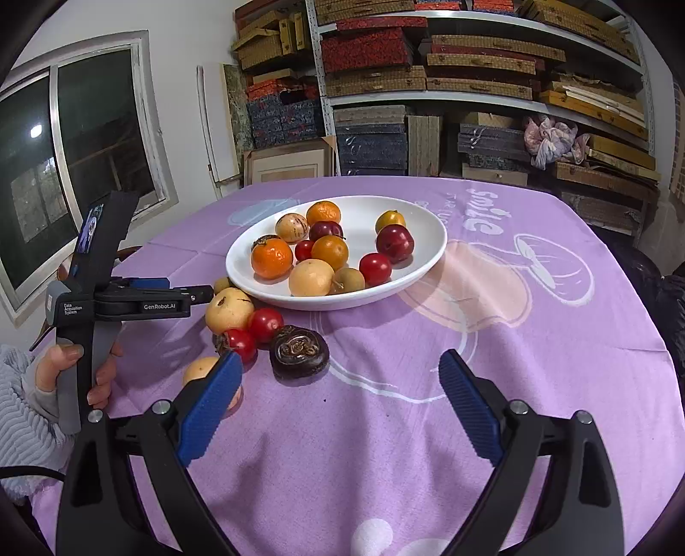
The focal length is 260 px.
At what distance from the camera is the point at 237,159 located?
152.9cm

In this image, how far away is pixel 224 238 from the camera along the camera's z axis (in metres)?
0.435

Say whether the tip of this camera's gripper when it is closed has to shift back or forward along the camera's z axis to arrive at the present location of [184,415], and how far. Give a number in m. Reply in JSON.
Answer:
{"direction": "back", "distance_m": 0.066}

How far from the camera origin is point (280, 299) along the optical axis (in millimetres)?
207

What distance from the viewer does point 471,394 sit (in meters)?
0.077

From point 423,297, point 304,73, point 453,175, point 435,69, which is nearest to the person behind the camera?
point 423,297

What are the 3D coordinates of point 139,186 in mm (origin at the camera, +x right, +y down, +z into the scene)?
(-1131, -539, 1095)

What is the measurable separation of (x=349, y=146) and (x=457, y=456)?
1.475 m

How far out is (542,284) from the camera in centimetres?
22.9

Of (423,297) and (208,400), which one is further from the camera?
(423,297)

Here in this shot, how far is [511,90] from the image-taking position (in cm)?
76.4

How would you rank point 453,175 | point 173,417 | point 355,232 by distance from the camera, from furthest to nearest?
point 453,175 → point 355,232 → point 173,417

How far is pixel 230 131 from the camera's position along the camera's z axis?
140.8 cm

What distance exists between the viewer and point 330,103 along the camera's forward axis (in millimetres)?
1197

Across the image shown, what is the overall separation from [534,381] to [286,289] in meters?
0.236

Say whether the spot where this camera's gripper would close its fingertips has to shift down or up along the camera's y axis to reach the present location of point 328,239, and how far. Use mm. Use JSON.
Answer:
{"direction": "up", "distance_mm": 80}

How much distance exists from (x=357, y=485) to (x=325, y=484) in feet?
0.059

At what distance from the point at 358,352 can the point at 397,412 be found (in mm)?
60

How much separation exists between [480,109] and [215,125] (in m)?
1.526

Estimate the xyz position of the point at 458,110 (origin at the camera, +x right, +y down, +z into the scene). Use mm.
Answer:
(621, -898, 1055)

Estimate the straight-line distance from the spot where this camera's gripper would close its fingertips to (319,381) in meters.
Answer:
0.065

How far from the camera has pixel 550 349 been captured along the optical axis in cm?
16.3

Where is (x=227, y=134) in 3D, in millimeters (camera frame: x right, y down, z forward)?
(-725, -952, 1393)

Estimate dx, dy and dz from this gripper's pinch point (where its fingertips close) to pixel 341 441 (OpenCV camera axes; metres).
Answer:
(0.000, 0.061, 0.011)

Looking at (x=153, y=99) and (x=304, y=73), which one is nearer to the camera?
(x=153, y=99)

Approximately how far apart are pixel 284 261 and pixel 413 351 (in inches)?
6.19

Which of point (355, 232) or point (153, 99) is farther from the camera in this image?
point (153, 99)
